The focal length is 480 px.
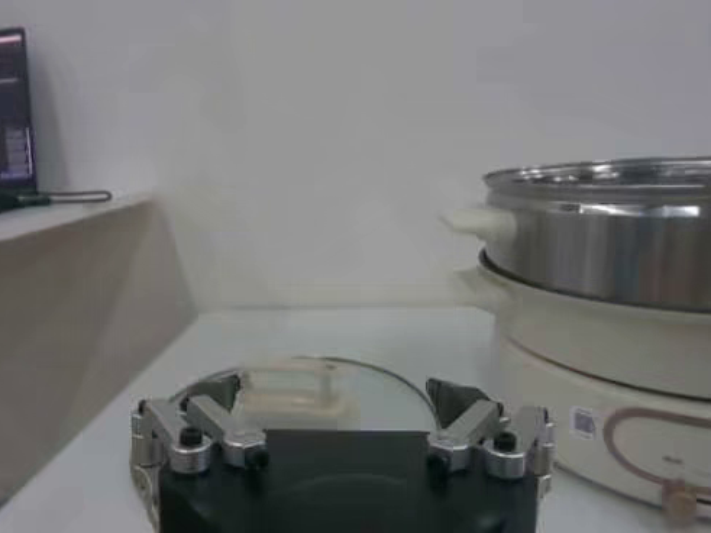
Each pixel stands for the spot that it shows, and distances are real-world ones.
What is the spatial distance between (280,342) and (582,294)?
1.339 feet

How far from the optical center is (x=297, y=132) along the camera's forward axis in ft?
2.324

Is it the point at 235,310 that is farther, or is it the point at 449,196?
the point at 235,310

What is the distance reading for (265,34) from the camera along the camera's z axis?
677 mm

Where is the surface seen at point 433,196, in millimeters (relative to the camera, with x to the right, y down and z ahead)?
(114, -104, 718)

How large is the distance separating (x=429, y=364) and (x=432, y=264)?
21.8 cm

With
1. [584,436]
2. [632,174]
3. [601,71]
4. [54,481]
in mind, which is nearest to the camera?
[584,436]

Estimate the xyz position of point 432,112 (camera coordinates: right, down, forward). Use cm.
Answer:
(10.8, -22.0, 69.0)

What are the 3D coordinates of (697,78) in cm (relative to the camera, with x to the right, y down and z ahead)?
(43.8, -24.1, 64.8)

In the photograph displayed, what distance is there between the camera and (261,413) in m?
0.422

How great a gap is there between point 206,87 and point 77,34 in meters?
0.219

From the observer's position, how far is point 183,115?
0.712 meters

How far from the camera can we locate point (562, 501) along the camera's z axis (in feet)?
1.164

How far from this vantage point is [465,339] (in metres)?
0.612

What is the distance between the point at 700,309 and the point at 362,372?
13.10 inches

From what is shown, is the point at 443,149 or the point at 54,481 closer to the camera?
the point at 54,481

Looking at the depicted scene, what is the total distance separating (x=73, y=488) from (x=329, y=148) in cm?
53.1

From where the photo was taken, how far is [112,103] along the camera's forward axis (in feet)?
2.342

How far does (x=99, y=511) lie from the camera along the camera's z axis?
0.357m

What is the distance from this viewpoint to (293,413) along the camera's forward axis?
0.420 m

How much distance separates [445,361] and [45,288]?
27.65 inches

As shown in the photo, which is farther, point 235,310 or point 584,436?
point 235,310

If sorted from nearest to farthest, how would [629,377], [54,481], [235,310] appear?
[629,377] < [54,481] < [235,310]
